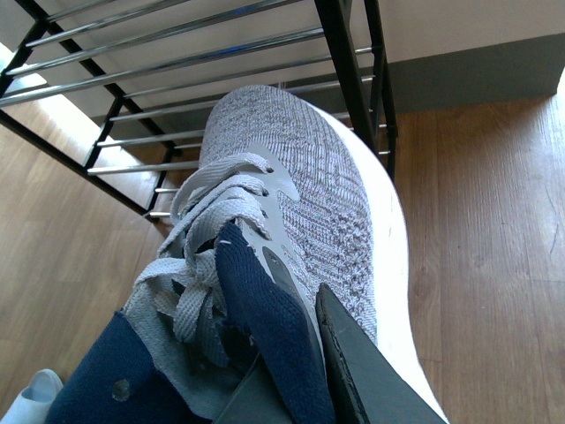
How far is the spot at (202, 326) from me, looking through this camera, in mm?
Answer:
90 mm
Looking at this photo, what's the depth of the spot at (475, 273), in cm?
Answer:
52.5 cm
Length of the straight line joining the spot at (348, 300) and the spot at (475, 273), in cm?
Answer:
49.0 cm
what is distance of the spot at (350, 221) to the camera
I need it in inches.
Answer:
5.3 in
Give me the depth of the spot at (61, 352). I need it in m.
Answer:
0.762 m
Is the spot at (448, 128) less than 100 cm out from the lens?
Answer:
yes
